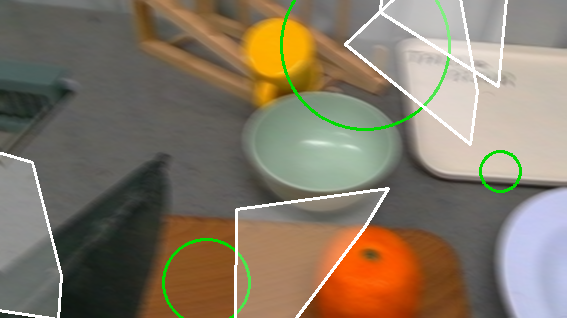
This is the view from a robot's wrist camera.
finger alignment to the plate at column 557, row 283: Right by 17.1 cm, then down by 26.3 cm
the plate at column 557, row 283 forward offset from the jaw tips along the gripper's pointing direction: 18.7 cm
